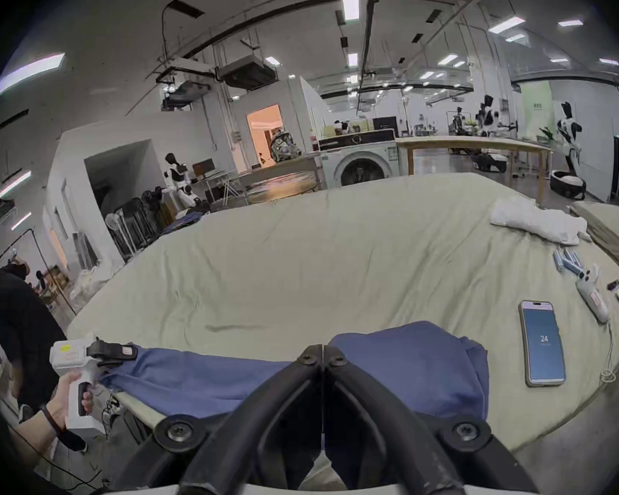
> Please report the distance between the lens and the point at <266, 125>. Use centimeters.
That's 603.6 centimeters.
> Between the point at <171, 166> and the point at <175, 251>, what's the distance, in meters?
I'd say 3.578 meters.
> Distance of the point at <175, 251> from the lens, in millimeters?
The camera is 828 millimeters from the point at <175, 251>.
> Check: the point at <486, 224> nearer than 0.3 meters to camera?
No
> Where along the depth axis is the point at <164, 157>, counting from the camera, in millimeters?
I'd say 4176 millimeters.
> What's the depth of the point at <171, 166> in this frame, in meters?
The point at <171, 166> sits about 3.277 meters away.
